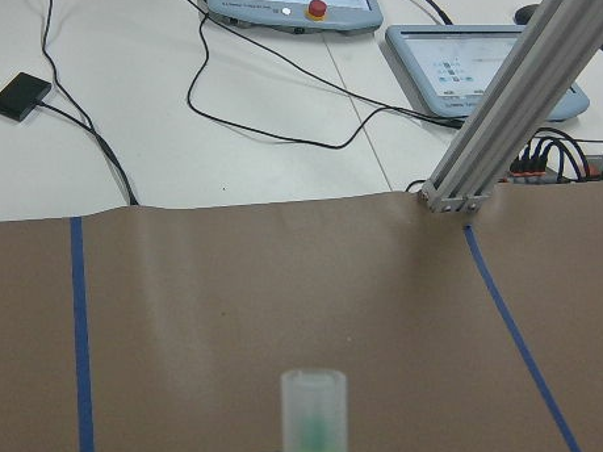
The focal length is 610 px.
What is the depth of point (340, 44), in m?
1.02
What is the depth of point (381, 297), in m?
0.58
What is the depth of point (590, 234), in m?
0.69
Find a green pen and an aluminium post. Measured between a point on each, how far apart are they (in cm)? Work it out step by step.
Green pen: pixel (314, 423), depth ≈ 14.6 cm
Aluminium post: pixel (548, 42), depth ≈ 49.4 cm
Offset in the image plane ≈ 26.7 cm
Depth offset = 49.4 − 14.6 = 34.8 cm
Total distance = √(offset in the image plane² + depth offset²) = √(26.7² + 34.8²) = 43.9 cm
